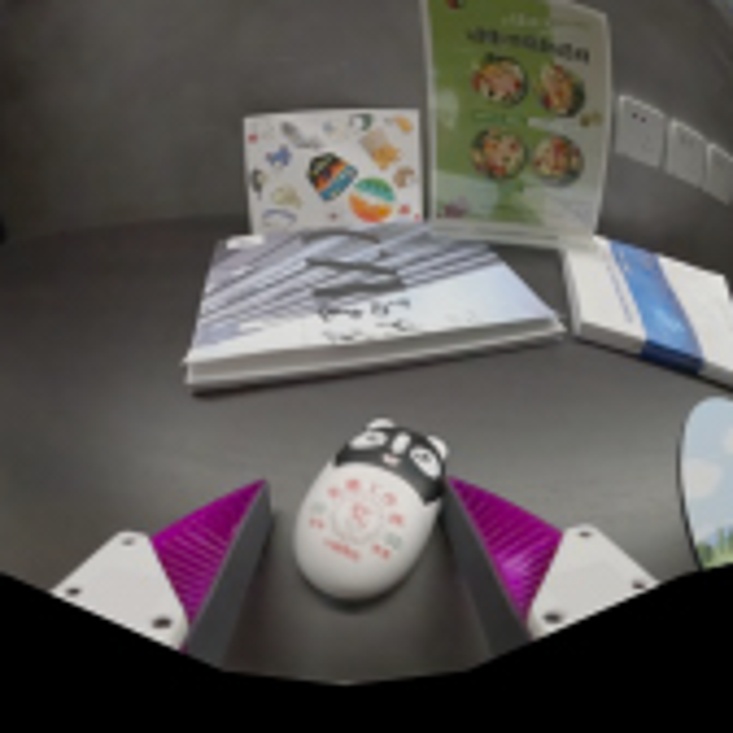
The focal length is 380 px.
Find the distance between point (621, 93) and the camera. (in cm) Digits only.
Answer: 30.8
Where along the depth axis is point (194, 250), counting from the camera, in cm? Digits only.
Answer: 42.1
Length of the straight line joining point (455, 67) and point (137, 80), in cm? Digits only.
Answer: 43.5
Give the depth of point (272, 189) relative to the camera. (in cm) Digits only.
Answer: 41.0
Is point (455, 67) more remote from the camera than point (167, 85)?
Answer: no
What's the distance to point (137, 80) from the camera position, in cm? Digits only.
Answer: 34.6
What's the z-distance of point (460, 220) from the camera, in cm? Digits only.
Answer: 40.9
